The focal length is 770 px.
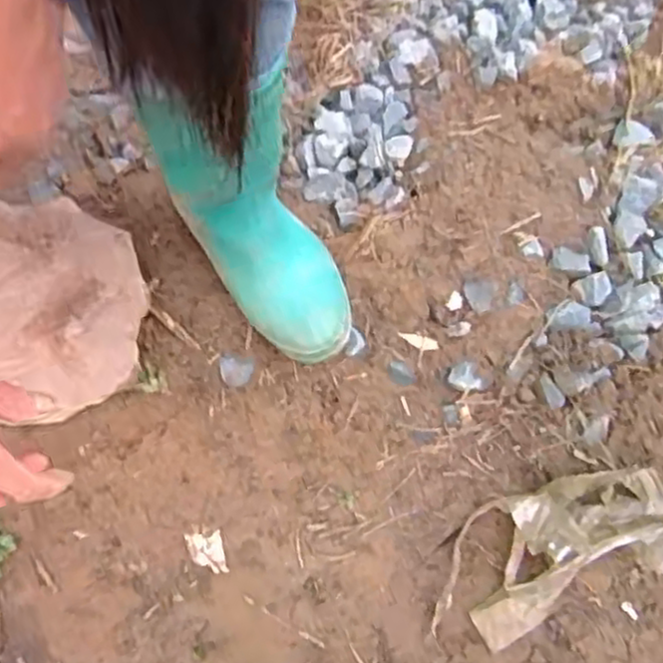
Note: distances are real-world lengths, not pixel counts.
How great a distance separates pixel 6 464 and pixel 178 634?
0.259 meters

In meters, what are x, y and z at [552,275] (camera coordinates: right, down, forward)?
(0.214, -0.050, 0.748)

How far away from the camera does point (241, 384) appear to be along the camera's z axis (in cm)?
69.9

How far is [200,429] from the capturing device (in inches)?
27.34

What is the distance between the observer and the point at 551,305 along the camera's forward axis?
73.2cm

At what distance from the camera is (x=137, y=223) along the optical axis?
2.511ft

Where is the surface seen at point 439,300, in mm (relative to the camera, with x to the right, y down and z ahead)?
(103, -26, 736)

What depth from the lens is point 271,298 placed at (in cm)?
67.6

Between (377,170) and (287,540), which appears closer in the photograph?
(287,540)

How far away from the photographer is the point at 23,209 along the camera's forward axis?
698 mm

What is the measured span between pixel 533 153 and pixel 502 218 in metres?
0.091

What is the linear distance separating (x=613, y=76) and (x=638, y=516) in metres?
0.471

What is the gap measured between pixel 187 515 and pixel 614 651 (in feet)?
1.313

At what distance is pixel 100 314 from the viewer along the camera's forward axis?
2.210 feet

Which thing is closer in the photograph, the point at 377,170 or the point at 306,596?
the point at 306,596

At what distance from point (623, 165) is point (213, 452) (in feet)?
1.677

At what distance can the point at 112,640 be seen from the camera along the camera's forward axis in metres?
0.609

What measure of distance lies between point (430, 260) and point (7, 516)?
1.483ft

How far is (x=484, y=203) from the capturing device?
2.589 ft

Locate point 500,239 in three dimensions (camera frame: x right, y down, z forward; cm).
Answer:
(16.7, -8.6, 76.8)
